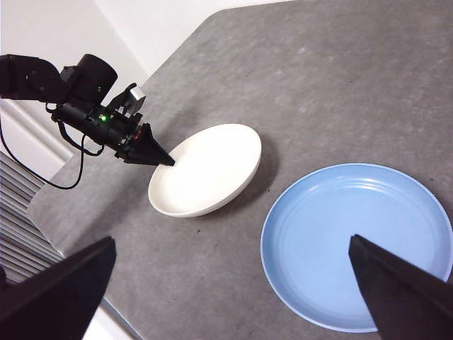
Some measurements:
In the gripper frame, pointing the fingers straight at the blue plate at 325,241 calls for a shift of 110 mm right and 144 mm down.
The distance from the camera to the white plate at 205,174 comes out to 530 mm.
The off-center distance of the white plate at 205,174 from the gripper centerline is 44 mm left.
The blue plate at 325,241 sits 283 mm from the gripper's fingertips.
